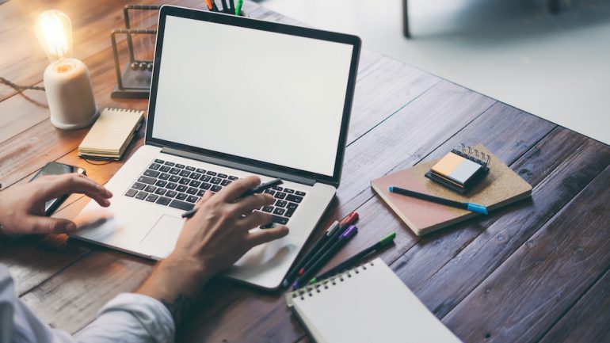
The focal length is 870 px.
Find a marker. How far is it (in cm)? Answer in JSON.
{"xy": [440, 200], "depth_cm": 127.6}
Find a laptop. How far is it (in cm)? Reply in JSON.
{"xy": [233, 134], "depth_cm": 135.0}
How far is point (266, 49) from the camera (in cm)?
132.6
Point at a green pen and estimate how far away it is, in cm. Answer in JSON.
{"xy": [356, 257], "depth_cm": 121.1}
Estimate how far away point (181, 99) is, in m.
1.375
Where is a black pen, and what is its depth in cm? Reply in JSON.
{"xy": [244, 195], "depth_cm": 125.1}
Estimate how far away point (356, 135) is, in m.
1.443
